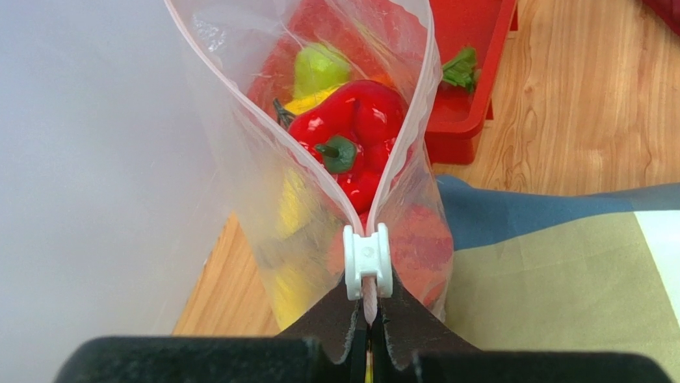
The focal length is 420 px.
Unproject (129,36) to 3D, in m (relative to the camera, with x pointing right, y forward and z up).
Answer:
(-0.199, 0.424, 0.147)

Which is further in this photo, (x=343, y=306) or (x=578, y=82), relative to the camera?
(x=578, y=82)

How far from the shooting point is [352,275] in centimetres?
9.7

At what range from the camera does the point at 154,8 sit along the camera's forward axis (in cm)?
44.6

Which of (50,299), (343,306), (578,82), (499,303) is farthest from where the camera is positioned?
(578,82)

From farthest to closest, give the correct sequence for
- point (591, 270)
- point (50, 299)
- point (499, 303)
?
point (50, 299), point (499, 303), point (591, 270)

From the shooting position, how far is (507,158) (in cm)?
43.6

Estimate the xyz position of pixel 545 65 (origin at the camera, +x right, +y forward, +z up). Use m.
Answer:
(0.242, 0.484, 0.148)

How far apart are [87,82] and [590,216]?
41.5cm

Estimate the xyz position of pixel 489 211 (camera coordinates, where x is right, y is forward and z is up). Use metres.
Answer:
(0.103, 0.283, -0.014)

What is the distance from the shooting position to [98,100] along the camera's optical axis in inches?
15.84

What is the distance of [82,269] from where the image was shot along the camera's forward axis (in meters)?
0.397

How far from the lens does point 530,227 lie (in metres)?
0.254

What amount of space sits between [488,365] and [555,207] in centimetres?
24.9

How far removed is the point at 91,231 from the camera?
0.402 m

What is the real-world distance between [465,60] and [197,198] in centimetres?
34.5

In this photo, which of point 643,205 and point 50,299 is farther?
point 50,299

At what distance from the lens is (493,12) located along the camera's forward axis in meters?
0.560

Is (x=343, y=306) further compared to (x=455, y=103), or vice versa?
(x=455, y=103)

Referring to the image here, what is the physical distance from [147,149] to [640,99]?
50.8 centimetres

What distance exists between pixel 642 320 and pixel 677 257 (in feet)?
0.127

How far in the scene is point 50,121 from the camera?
370 mm

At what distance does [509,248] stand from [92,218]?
0.363 meters
